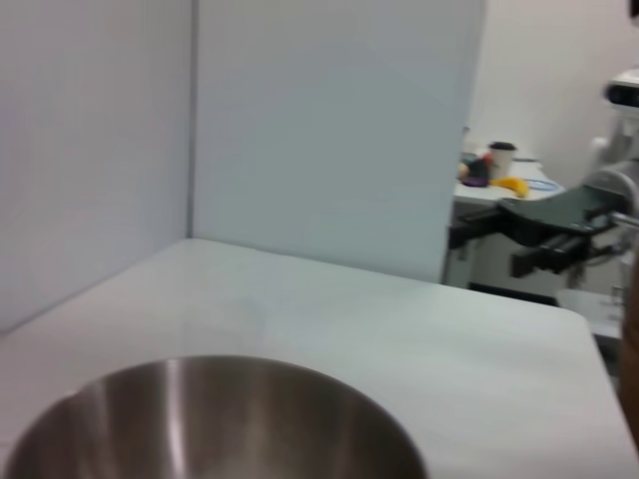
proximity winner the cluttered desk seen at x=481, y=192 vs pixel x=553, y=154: cluttered desk seen at x=481, y=192
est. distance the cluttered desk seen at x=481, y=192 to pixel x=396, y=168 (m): 1.01
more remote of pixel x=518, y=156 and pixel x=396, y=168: pixel x=518, y=156
